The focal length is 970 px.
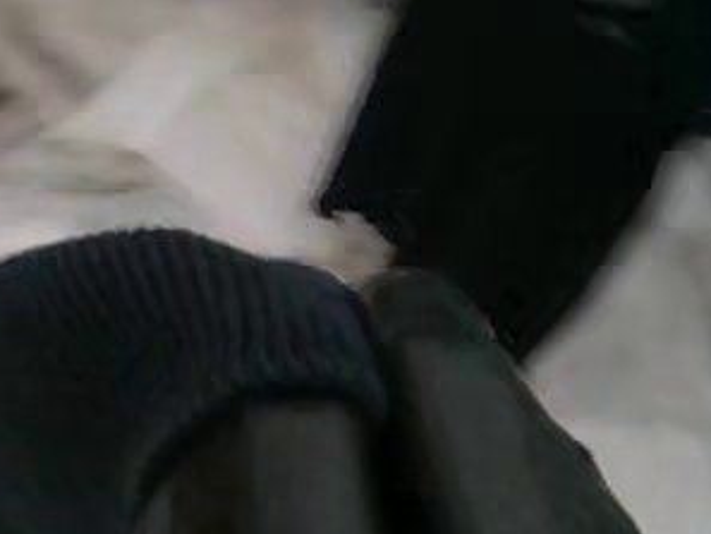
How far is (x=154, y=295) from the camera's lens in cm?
7.3

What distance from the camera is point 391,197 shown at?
90.8 cm

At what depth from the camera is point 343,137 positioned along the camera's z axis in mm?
937

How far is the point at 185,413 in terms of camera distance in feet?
0.208

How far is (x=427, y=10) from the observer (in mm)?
816

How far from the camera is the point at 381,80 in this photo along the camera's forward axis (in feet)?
2.880

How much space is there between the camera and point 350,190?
0.951m
